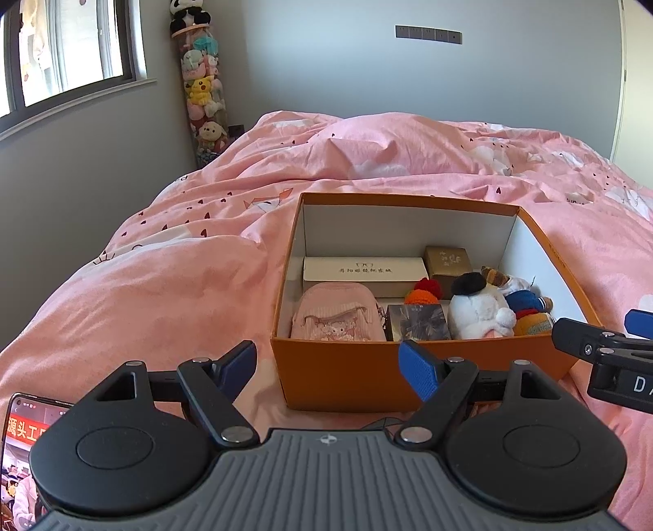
further back: pixel x=303, y=335 or the gold box: gold box
the long white box distance to camera (centimetres): 36.5
